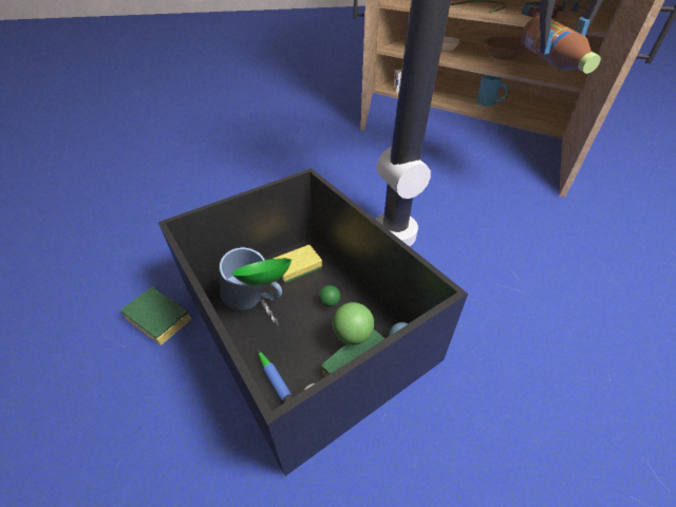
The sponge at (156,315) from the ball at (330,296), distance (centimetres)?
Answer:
30.7 cm
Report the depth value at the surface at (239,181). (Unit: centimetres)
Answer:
101.3 cm
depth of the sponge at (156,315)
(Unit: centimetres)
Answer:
64.7 cm
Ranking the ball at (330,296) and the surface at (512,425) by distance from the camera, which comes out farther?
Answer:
the ball at (330,296)
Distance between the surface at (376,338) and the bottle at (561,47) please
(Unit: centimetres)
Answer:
61.7 cm
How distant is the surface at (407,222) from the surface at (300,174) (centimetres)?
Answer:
24.9 cm
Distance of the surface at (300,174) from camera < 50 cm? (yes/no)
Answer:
no
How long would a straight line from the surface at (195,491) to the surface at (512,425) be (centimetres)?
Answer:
44.6 cm
